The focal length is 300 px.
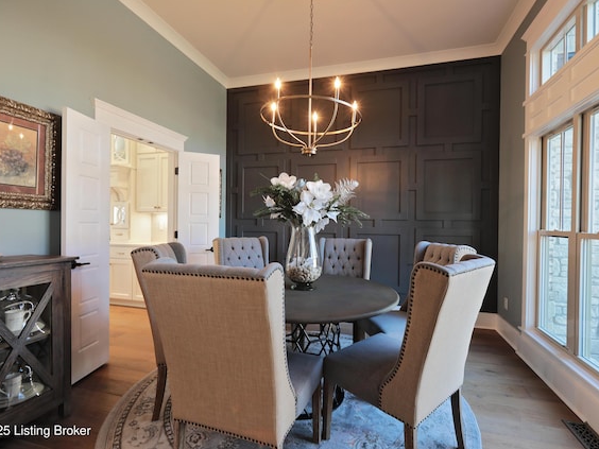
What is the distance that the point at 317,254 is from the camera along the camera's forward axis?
2.04 metres

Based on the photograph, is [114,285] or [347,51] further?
[114,285]

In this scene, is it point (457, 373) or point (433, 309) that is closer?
point (433, 309)

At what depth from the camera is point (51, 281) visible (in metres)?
1.86

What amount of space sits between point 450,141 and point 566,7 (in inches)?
63.0

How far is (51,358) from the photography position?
1858 millimetres

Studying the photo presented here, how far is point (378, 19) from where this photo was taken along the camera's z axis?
3041 mm

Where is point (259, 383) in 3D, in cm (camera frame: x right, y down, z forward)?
(-14, 58, 111)

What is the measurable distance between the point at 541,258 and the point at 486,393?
4.30ft

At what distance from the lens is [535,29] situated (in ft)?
8.26

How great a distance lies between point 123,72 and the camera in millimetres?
2869

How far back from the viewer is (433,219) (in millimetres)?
3666

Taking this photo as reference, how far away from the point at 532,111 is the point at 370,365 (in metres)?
2.66

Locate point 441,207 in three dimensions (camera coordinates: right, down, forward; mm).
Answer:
(1757, -209, 3647)

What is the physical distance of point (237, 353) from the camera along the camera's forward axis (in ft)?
3.60

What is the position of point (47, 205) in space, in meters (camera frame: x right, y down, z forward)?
(-1.80, -0.14, 2.23)

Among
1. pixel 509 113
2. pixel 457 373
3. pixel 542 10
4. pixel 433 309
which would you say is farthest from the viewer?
pixel 509 113

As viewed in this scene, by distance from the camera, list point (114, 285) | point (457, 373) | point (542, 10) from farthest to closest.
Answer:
point (114, 285) → point (542, 10) → point (457, 373)

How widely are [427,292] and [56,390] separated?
7.20 feet

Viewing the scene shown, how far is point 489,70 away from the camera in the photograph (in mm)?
3469

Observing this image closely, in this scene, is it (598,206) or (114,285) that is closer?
(598,206)

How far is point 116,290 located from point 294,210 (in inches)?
145

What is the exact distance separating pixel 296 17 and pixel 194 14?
1.02m
